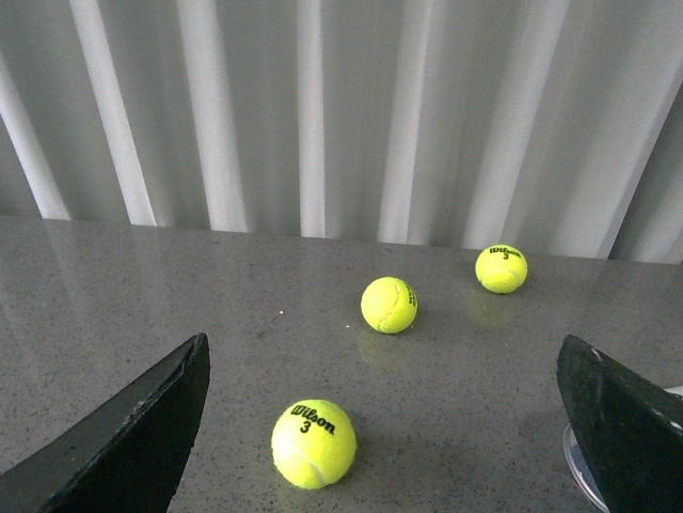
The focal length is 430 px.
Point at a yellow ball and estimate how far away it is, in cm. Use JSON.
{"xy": [314, 437], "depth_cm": 32.2}
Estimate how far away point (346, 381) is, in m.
0.45
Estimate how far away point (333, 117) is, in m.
0.61
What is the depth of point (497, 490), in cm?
35.3
